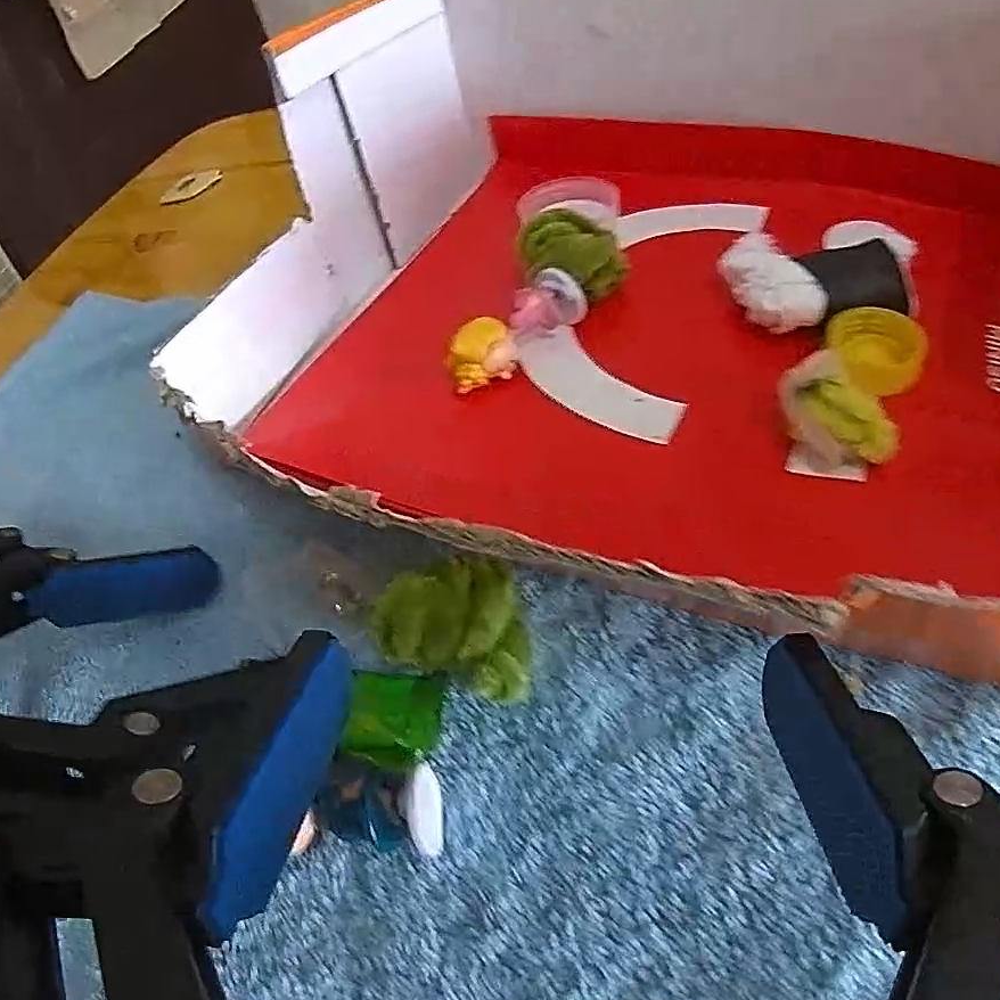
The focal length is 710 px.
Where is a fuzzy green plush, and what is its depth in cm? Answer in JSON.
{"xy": [453, 615], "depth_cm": 15.6}
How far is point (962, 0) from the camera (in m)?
0.180
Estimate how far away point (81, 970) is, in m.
0.123
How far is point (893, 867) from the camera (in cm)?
6.1
